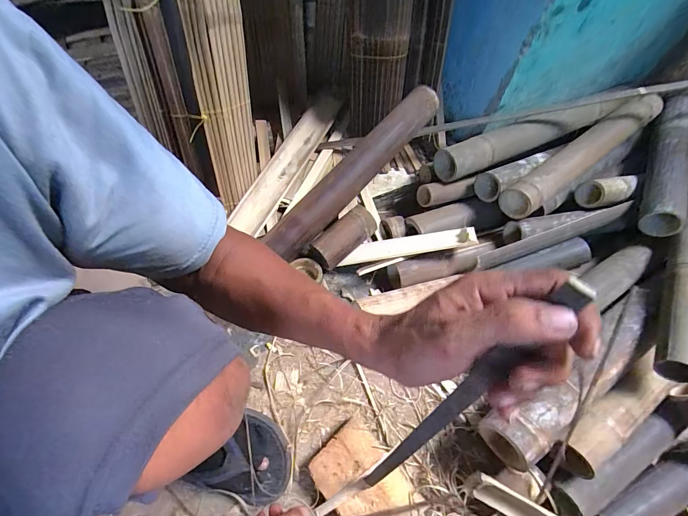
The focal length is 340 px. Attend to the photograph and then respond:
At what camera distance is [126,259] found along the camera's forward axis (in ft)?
0.817

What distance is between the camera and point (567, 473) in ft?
1.709

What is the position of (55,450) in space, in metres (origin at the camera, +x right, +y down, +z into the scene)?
(-0.121, 0.080, 0.135)

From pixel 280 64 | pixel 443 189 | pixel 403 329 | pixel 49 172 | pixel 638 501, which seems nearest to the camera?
pixel 49 172

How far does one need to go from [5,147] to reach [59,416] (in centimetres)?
12.2

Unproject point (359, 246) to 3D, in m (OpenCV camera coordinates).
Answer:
(0.032, -0.023, 0.737)

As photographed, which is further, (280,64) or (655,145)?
(280,64)

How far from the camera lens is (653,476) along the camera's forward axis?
0.550 metres

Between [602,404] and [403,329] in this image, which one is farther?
[602,404]

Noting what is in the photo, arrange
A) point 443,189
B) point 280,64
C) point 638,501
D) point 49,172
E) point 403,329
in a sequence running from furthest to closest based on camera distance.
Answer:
point 280,64 → point 443,189 → point 638,501 → point 403,329 → point 49,172

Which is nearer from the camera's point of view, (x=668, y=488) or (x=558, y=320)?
(x=558, y=320)

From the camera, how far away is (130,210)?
8.94 inches

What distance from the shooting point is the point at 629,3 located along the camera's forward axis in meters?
0.692

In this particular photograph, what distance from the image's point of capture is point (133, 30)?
0.493 m

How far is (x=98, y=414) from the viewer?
0.143 m

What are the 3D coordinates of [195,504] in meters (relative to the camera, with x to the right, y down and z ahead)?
(-0.232, 0.385, 0.509)

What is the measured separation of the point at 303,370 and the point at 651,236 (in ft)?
2.349

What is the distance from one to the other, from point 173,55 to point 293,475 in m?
0.671

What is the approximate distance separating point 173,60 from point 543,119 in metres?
0.747

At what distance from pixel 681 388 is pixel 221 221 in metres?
0.762

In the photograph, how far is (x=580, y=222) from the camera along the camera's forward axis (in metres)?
0.705

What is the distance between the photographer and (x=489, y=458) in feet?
1.893

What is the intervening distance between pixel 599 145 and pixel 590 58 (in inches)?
8.38
